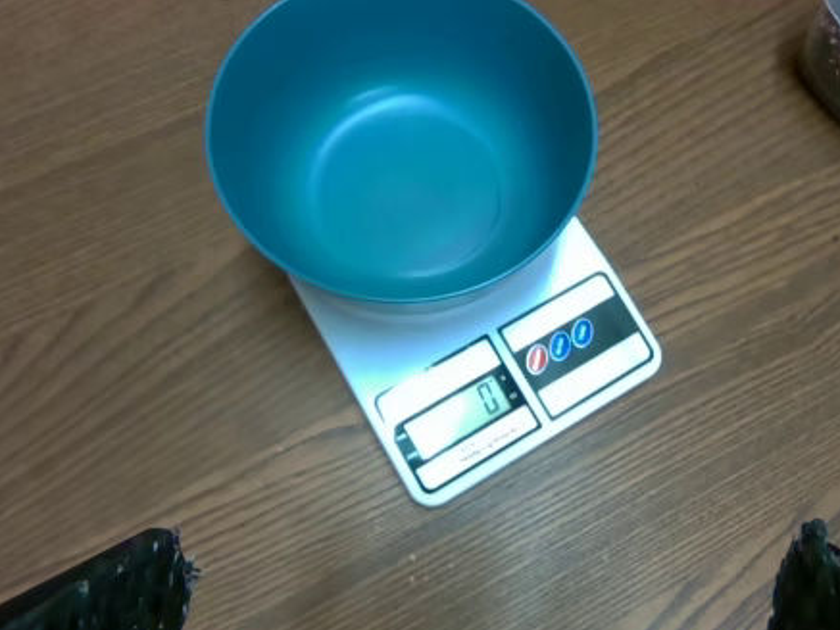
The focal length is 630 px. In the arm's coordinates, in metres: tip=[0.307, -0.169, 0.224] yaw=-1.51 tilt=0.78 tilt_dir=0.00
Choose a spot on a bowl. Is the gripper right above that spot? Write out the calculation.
Bowl: pixel (395, 154)
Going straight down, the gripper lands at: (459, 555)
Gap right in the picture ≈ -0.041 m
Gap up in the picture ≈ 0.200 m
Picture right, in the arm's axes = (cos(yaw), sin(yaw)) = (cos(-1.51), sin(-1.51)) = (0.061, -0.998)
Picture up, in the arm's axes = (-sin(yaw), cos(yaw)) = (0.998, 0.061)
Move = gap right × picture right + gap up × picture up = -0.041 × (0.061, -0.998) + 0.200 × (0.998, 0.061) = (0.197, 0.053) m
New position = tip + move = (0.307, -0.169) + (0.197, 0.053) = (0.504, -0.116) m
Distance to move = √(0.197² + 0.053²) = 0.204 m
Lined up (within 0.02 m)? 0.204 ≥ 0.02, so no
